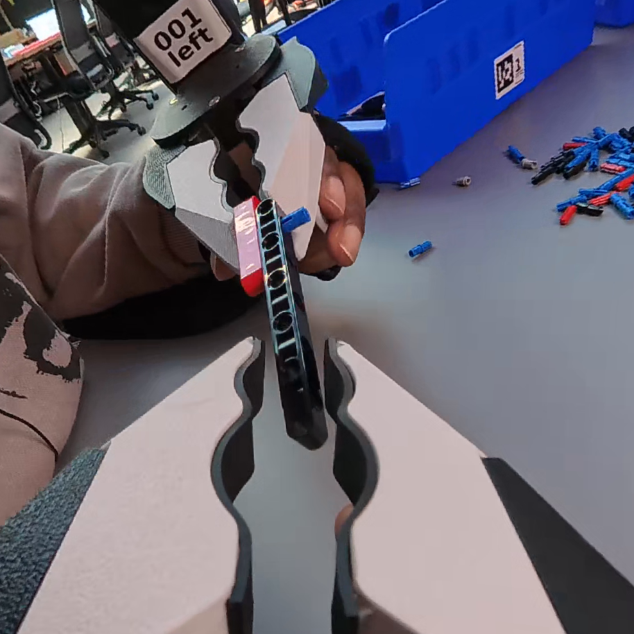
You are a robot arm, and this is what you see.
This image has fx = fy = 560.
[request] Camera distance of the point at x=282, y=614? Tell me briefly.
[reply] Looks like 7.3 inches.
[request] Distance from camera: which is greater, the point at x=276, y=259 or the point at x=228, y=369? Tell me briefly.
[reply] The point at x=276, y=259, by depth.
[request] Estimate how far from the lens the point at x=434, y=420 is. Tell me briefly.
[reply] 4.0 inches.
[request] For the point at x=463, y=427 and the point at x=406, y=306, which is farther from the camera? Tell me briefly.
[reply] The more distant is the point at x=406, y=306.
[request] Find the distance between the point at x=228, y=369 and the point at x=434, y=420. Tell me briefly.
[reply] approx 1.7 inches
